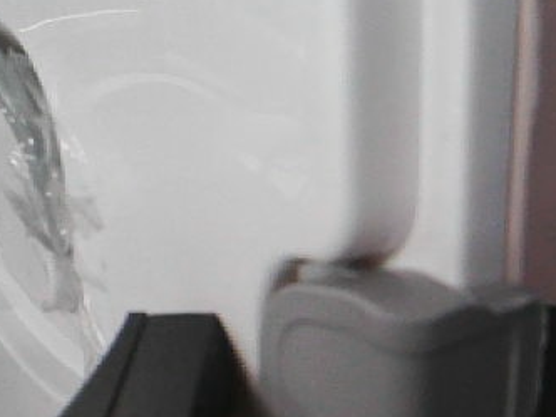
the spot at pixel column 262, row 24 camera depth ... 9.7 centimetres
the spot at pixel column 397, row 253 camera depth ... 9.5 centimetres
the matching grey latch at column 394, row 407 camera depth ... 8.3 centimetres
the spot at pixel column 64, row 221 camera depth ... 17.0 centimetres
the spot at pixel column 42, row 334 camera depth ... 20.8 centimetres
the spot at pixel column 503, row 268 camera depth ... 9.3 centimetres
